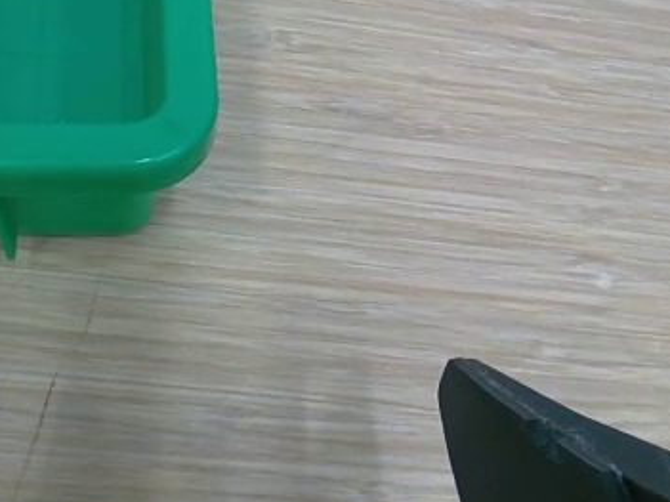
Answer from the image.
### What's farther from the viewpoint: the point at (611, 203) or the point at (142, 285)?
The point at (611, 203).

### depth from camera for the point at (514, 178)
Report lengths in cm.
24 cm.

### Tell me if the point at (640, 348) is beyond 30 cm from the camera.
No.

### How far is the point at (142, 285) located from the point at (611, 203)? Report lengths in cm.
15 cm.

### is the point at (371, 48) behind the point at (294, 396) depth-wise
Yes.

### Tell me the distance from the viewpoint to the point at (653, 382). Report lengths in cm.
22 cm.

